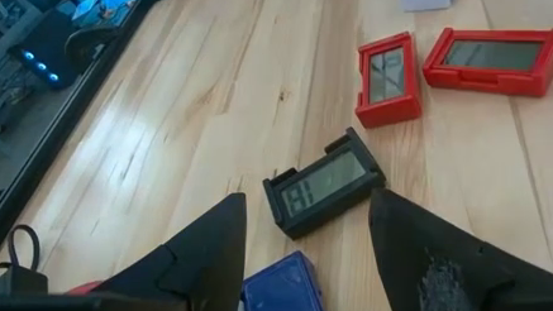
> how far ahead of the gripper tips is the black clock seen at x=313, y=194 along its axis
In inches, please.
About 4 inches
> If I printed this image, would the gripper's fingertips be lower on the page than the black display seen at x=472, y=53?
Yes
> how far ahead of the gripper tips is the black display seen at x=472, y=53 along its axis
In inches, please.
About 5 inches
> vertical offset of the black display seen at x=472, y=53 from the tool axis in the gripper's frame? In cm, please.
Up by 2 centimetres
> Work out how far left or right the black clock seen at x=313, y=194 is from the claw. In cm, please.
Right by 1 centimetre
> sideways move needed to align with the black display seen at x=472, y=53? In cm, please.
Right by 10 centimetres
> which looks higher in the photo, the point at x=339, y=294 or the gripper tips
The gripper tips
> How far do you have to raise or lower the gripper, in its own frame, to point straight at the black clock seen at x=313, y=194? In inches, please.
Down by 2 inches
